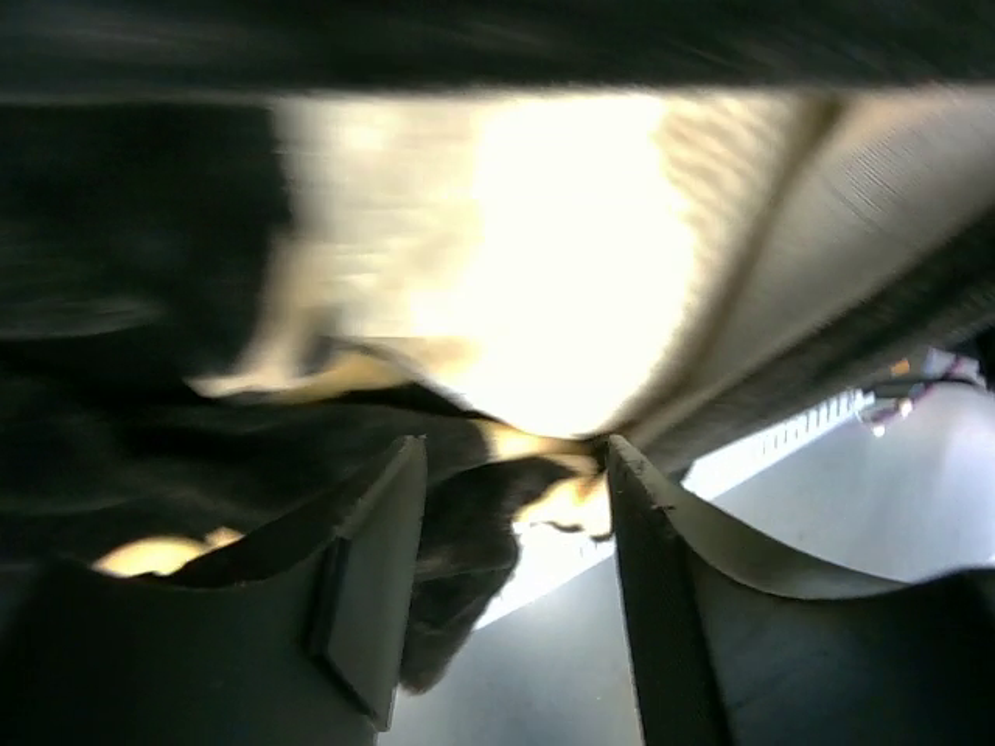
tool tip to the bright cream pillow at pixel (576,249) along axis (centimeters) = 5.6
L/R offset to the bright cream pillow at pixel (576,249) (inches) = right: 0.7
